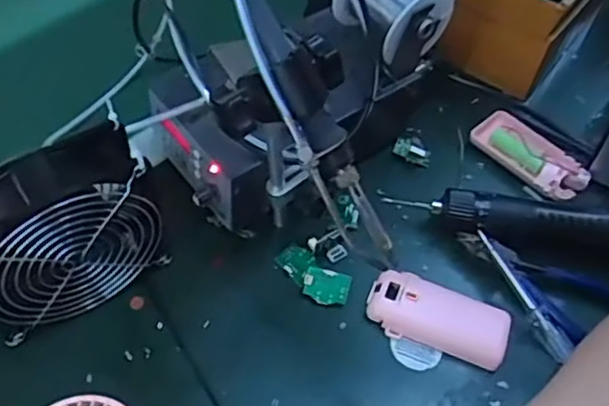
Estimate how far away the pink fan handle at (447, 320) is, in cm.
43.8
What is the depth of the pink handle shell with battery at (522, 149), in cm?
53.4
